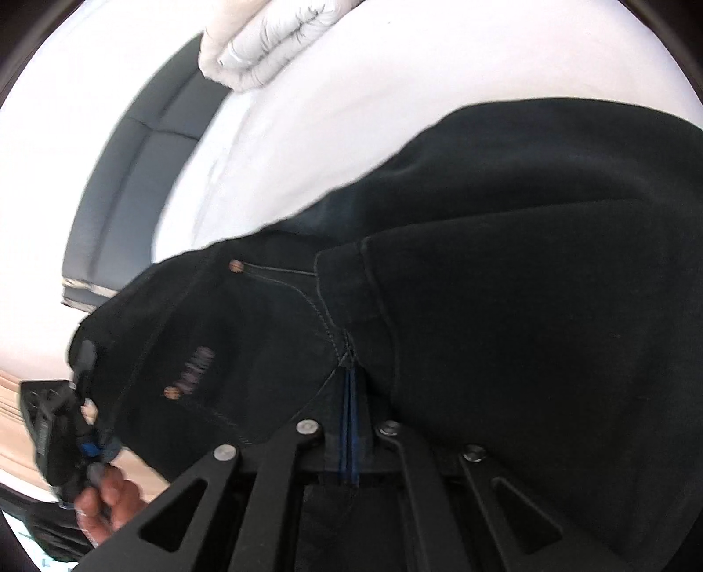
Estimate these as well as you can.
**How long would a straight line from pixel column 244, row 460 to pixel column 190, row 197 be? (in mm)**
1081 mm

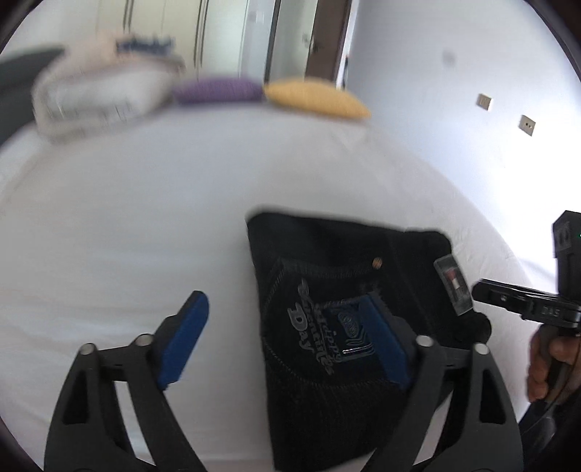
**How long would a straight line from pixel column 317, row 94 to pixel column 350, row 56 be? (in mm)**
2619 mm

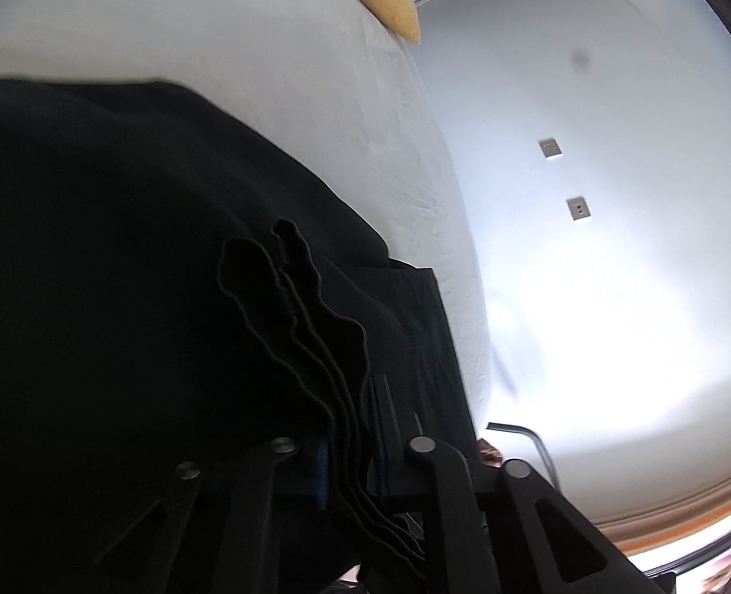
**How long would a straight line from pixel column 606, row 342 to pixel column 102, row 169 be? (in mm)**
1845 mm

